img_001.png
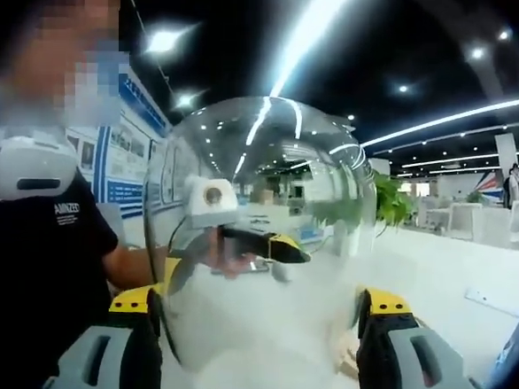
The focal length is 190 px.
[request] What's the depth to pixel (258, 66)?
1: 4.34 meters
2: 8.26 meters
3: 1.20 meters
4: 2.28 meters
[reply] 4
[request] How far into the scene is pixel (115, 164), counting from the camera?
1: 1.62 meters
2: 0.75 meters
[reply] 1
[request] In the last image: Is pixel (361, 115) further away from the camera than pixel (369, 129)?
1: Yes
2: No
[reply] 2
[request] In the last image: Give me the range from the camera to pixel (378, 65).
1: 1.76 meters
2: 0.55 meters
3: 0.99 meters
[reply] 1
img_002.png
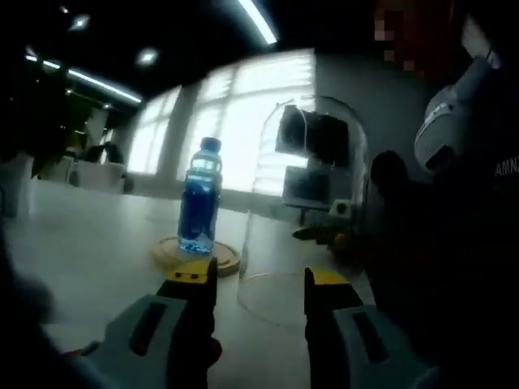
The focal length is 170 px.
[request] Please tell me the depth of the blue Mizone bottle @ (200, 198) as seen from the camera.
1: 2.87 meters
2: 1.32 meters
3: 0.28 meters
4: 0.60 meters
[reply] 3
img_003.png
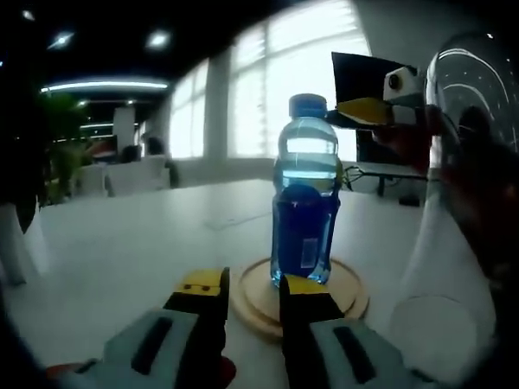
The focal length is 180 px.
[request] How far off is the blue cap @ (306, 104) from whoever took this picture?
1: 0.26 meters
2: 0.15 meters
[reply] 2
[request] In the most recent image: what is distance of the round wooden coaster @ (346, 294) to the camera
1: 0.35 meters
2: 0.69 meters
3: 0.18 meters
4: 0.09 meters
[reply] 3
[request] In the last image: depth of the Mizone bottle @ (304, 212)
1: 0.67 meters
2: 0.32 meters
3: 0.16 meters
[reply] 3
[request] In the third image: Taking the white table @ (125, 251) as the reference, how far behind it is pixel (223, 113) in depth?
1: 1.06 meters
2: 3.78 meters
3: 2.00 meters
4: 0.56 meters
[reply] 3
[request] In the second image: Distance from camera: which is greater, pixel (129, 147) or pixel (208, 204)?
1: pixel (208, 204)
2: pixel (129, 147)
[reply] 2
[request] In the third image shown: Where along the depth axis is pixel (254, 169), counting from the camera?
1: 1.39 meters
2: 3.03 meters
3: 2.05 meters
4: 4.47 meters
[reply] 3
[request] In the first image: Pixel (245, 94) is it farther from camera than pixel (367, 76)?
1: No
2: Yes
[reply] 2
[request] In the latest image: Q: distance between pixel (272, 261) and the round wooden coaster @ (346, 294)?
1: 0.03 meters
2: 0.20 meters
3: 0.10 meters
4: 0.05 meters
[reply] 3
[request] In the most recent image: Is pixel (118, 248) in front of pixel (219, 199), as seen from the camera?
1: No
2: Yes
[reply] 2
